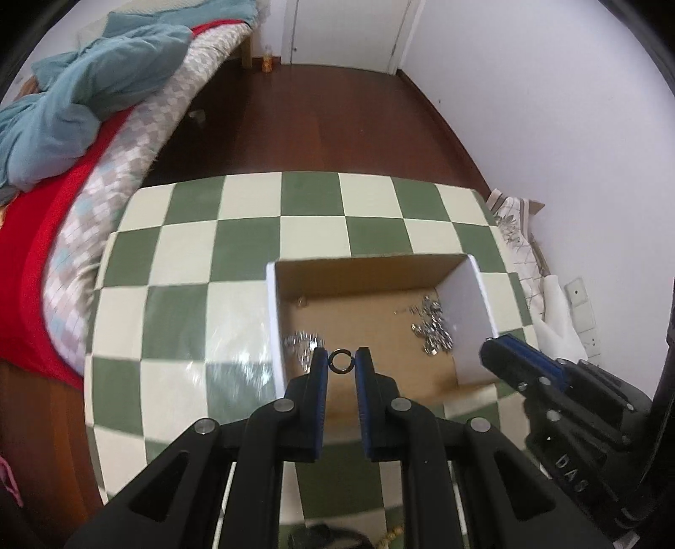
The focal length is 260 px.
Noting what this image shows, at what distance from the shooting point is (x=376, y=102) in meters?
1.313

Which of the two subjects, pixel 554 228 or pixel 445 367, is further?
pixel 554 228

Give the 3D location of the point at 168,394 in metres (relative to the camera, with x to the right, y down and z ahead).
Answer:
(-0.162, 0.101, 0.190)

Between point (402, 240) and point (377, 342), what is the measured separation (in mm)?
129

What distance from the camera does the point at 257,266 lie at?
258mm

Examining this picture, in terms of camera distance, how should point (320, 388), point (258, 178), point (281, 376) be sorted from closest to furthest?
1. point (320, 388)
2. point (281, 376)
3. point (258, 178)

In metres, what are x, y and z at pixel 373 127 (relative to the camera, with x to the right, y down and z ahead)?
(0.178, -0.837, 1.167)

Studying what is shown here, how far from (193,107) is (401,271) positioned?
63.30 inches

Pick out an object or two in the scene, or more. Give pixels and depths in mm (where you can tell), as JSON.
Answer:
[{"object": "bed", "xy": [63, 161]}, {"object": "white cardboard box", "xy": [473, 313], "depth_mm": 220}, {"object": "small black ring", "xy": [341, 362]}, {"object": "green-and-cream checkered table", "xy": [177, 313], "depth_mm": 223}]

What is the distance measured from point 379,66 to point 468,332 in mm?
2306

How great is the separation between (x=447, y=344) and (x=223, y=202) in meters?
0.307

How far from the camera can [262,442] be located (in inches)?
2.43

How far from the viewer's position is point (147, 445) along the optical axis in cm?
16.2

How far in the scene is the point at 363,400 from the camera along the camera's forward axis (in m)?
0.090

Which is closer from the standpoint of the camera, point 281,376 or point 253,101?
point 281,376

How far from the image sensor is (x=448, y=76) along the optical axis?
1.059m

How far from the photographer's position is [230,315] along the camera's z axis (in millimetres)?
233

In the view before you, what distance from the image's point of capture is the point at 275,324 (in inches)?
6.52
